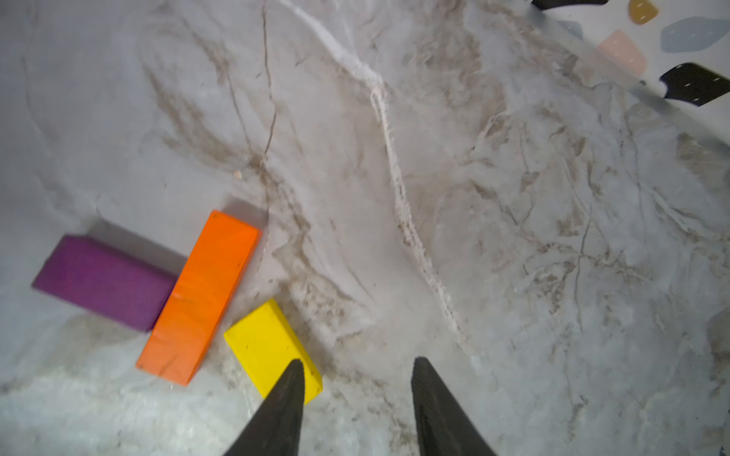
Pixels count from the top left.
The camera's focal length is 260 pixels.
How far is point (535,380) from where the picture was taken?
199 millimeters.
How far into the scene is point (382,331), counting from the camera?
177 millimeters.
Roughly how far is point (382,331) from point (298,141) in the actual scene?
134 millimeters.
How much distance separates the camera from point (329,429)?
168 millimeters.
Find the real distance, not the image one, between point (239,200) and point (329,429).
151 millimeters.
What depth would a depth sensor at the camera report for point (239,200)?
164 millimeters.
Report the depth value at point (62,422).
141 millimeters.
